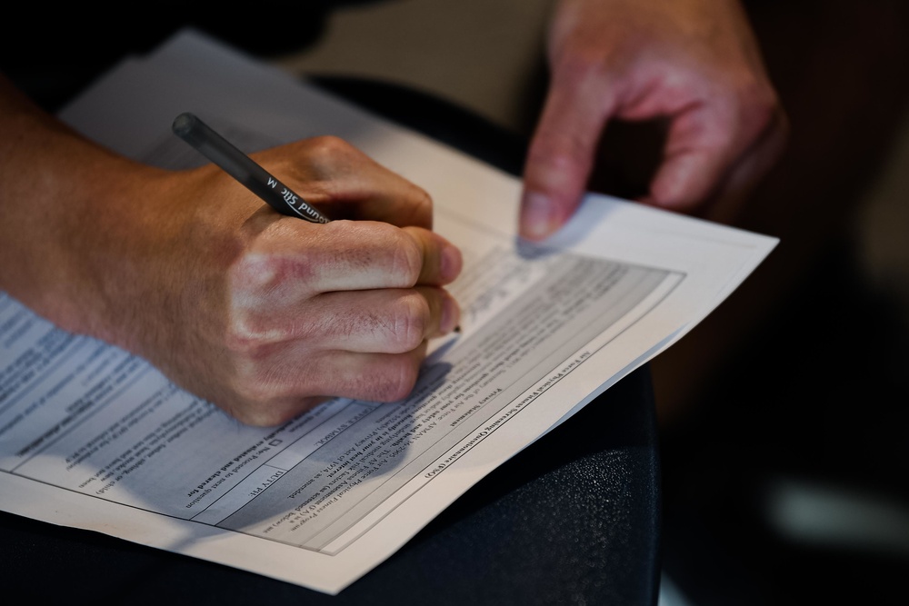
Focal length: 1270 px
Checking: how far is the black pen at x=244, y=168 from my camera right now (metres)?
0.433 metres.
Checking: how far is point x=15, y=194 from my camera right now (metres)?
0.505 metres.
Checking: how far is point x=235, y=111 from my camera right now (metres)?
0.594 metres.
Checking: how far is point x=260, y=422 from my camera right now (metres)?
0.478 metres.
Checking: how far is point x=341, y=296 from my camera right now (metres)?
0.461 metres.
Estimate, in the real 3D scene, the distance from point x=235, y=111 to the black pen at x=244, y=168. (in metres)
0.169 metres.
